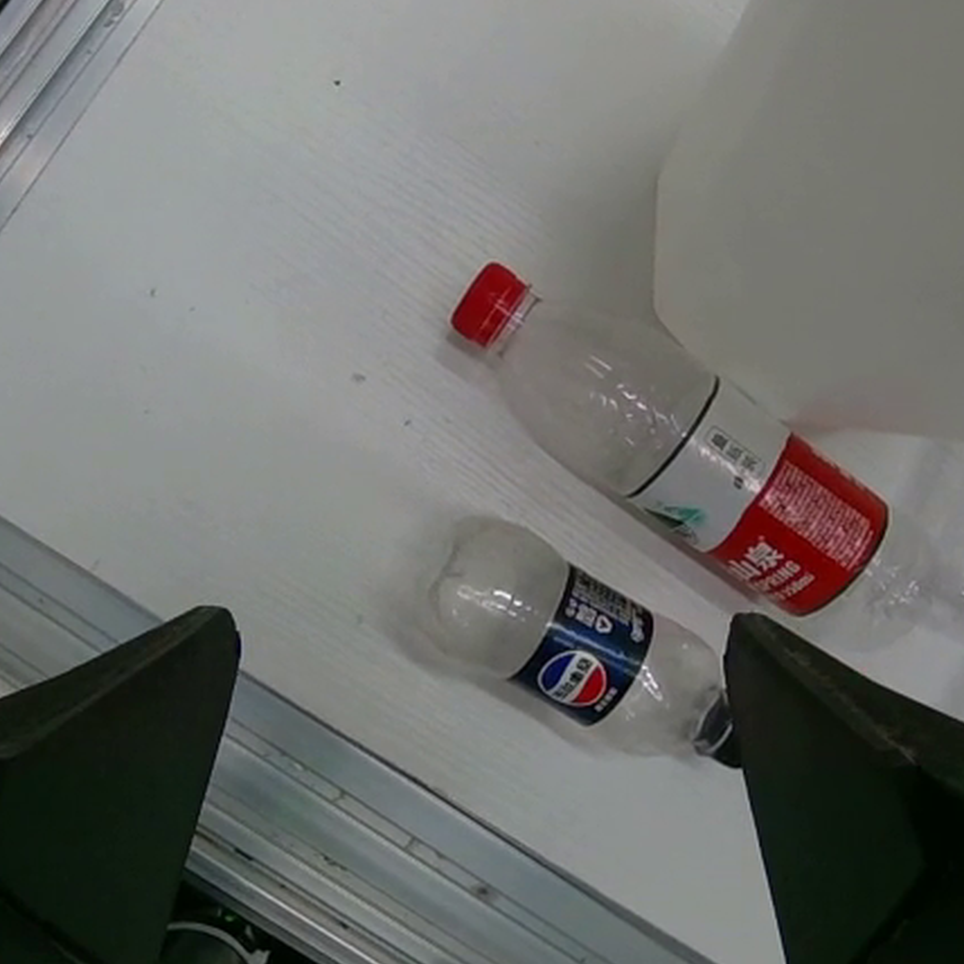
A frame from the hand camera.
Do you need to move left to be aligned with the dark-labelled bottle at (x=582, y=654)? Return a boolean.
false
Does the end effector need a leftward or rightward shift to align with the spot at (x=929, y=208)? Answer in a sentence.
Pretty sure it's right.
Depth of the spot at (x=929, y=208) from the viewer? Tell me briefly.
Depth: 169 millimeters.
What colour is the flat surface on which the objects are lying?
White
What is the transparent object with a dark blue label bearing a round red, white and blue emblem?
It is a plastic Pepsi bottle.
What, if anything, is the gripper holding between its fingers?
Nothing
